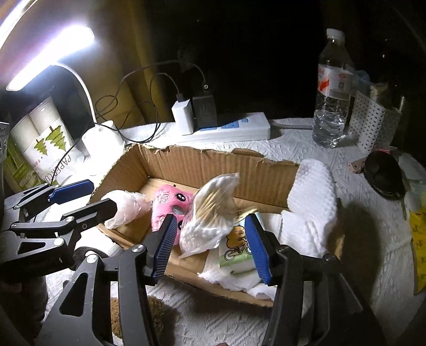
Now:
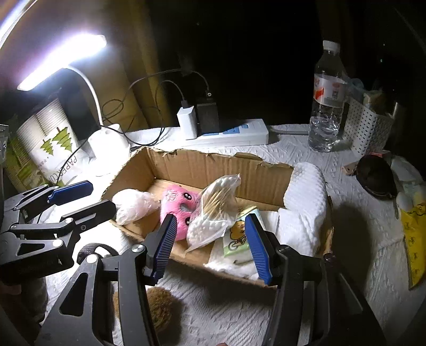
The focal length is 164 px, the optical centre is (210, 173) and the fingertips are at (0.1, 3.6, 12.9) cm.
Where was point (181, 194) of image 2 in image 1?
[174, 196]
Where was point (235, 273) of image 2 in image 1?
[232, 286]
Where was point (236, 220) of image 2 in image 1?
[233, 225]
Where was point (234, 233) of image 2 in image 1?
[231, 241]
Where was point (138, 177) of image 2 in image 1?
[130, 176]
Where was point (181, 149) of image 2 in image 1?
[174, 145]
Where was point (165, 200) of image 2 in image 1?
[156, 202]
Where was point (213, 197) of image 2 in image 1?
[208, 199]
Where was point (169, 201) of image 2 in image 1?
[161, 203]
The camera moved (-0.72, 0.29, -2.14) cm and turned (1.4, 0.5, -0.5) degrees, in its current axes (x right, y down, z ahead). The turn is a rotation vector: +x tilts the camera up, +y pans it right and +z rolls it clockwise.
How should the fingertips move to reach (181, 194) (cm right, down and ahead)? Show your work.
Match in image 1: (174, 196)
Lens distortion: small
With the camera's turn undone = (174, 196) rotated by (-1.4, -0.5, 0.5) degrees = (172, 200)
Parallax in x = 172 - 181 = -9 px, too small to triangulate
Estimated depth: about 20.8 cm
Right of the camera = (x - centre x) * depth / focal length = (181 - 210) * 20.8 / 164 = -3.7 cm
Down from the camera = (y - centre y) * depth / focal length = (194 - 173) * 20.8 / 164 = 2.7 cm
Offset = (right, down, depth) - fingertips = (-3.7, 2.7, 20.8) - (0.1, 3.6, 12.9) = (-3.8, -0.9, 7.9) cm
Between the fingers? no
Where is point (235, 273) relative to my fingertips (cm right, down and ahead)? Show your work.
Match in image 1: (232, 286)
Lens distortion: too large to triangulate
Estimated depth: about 13.3 cm
Right of the camera: about 2.3 cm
Down from the camera: about 9.4 cm
Offset = (right, down, depth) - fingertips = (2.3, 9.4, 13.3) - (0.1, 3.6, 12.9) = (2.2, 5.8, 0.4) cm
Between the fingers? no
